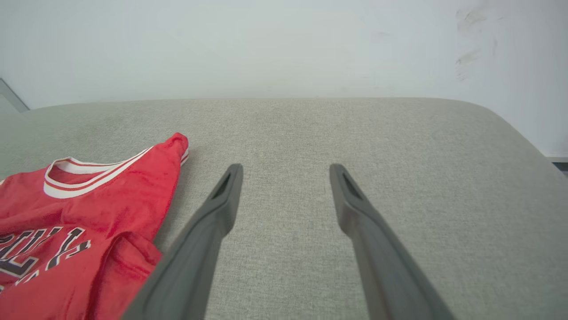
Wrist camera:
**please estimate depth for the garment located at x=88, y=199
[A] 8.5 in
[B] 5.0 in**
[A] 8.5 in

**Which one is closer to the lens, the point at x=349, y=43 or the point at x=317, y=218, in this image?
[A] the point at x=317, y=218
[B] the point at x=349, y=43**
[A] the point at x=317, y=218

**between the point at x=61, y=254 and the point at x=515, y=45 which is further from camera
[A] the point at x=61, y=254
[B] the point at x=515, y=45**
[B] the point at x=515, y=45

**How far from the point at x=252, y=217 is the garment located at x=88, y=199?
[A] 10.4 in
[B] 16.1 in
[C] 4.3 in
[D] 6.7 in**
[D] 6.7 in

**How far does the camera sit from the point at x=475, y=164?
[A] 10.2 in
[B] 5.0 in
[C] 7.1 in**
[A] 10.2 in

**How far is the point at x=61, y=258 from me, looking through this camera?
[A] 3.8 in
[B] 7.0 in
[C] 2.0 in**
[B] 7.0 in

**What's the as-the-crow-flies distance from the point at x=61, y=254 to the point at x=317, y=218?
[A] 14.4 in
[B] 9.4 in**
[B] 9.4 in

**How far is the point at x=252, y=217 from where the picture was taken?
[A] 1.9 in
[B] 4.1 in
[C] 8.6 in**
[C] 8.6 in

